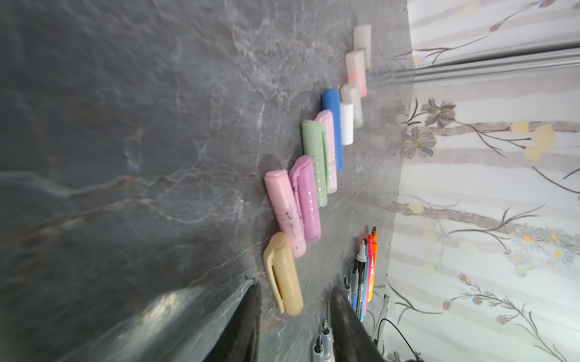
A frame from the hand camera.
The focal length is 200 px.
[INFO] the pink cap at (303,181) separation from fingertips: 58 mm.
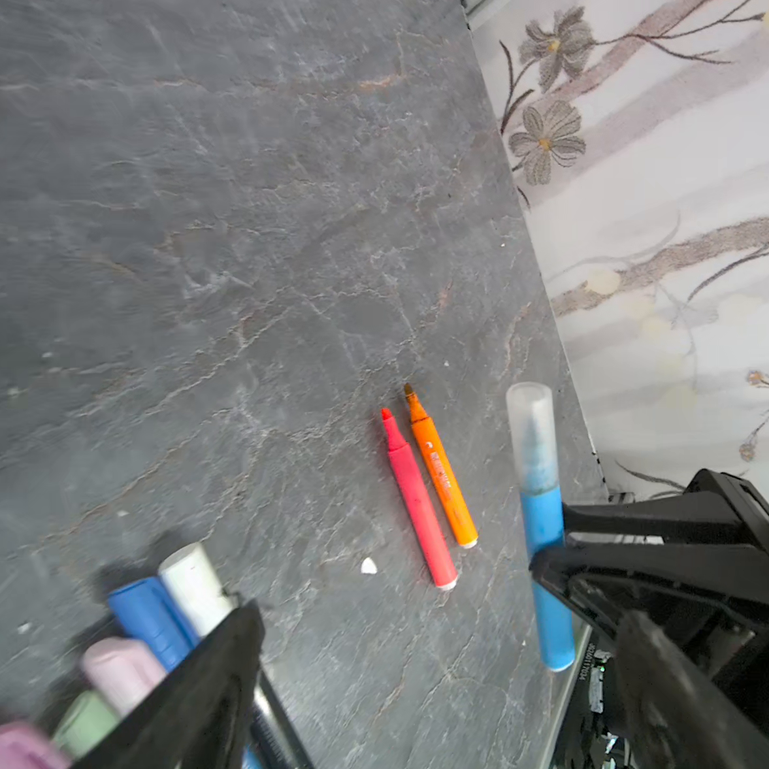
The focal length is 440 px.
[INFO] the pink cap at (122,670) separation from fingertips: 127 mm.
